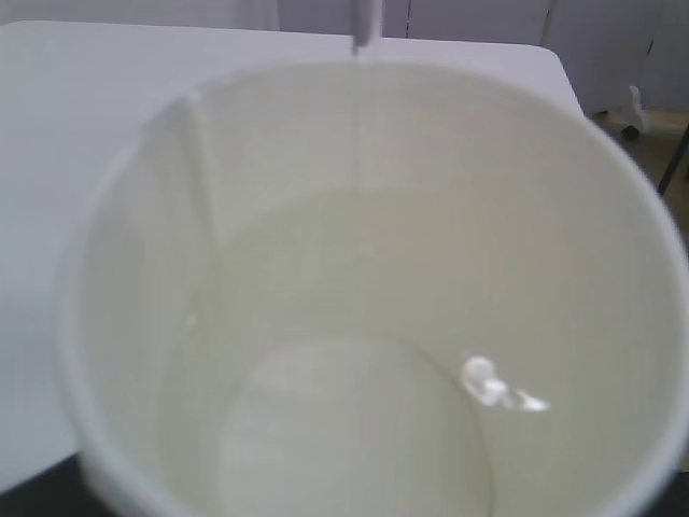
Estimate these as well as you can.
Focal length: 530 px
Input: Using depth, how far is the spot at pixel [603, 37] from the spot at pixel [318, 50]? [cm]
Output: That's roughly 149.1 centimeters.
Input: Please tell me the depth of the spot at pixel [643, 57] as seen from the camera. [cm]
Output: Looks like 171.0 centimeters.
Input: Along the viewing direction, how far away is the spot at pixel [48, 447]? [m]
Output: About 0.217 meters from the camera.
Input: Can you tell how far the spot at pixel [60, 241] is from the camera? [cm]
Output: About 31.5 centimeters.
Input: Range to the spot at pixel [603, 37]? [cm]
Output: 168.3 centimeters, roughly.
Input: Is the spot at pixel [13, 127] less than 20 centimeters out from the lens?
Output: No.
